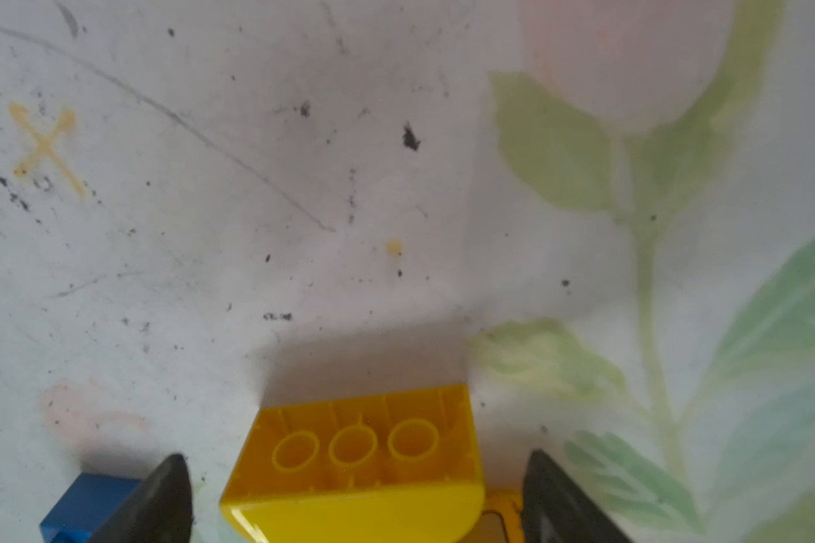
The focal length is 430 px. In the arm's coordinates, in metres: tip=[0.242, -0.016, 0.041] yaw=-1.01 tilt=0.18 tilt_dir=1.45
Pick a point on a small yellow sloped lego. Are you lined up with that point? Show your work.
Small yellow sloped lego: pixel (357, 476)
Spot straight below the gripper: (375, 371)
Offset right in the picture: about -0.001 m
Offset up in the picture: about -0.009 m
Picture right, in the arm's axes = (cos(yaw), sin(yaw)) = (cos(-1.01), sin(-1.01)) = (0.532, -0.847)
Picture up, in the arm's axes = (-sin(yaw), cos(yaw)) = (0.847, 0.532)
Move = offset right * picture right + offset up * picture up = -0.001 * (0.532, -0.847) + (-0.009) * (0.847, 0.532) = (-0.008, -0.004) m
New position = tip + move = (0.242, -0.016) + (-0.008, -0.004) = (0.234, -0.020) m
Distance to move = sqrt((-0.008)^2 + (-0.004)^2) = 0.009 m
Lined up (within 0.02 m)? 0.009 < 0.02, so yes
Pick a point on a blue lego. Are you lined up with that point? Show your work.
Blue lego: pixel (90, 501)
Spot straight below the gripper: (375, 371)
Offset right in the picture: about -0.092 m
Offset up in the picture: about -0.051 m
Picture right, in the arm's axes = (cos(yaw), sin(yaw)) = (cos(-1.01), sin(-1.01)) = (0.532, -0.847)
Picture up, in the arm's axes = (-sin(yaw), cos(yaw)) = (0.847, 0.532)
Move = offset right * picture right + offset up * picture up = -0.092 * (0.532, -0.847) + (-0.051) * (0.847, 0.532) = (-0.092, 0.051) m
New position = tip + move = (0.242, -0.016) + (-0.092, 0.051) = (0.150, 0.035) m
Distance to move = sqrt((-0.092)^2 + 0.051^2) = 0.105 m
Lined up (within 0.02 m)? 0.105 >= 0.02, so no
